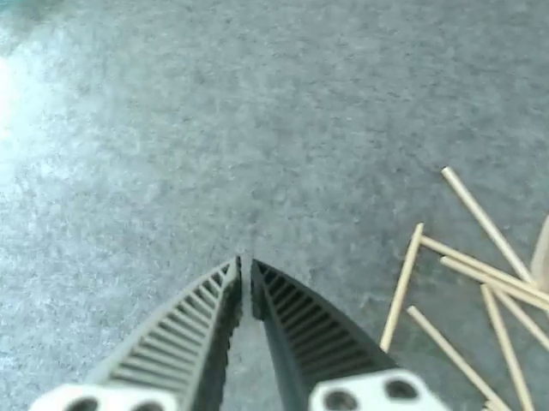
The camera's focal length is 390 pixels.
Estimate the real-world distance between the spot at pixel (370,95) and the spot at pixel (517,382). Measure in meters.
0.24 m

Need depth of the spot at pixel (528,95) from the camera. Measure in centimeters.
33 cm

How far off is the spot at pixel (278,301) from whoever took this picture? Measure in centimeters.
11 cm

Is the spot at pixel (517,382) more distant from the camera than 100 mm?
yep

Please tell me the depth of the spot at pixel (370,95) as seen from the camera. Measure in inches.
13 in

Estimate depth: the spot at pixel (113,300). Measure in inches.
11 in

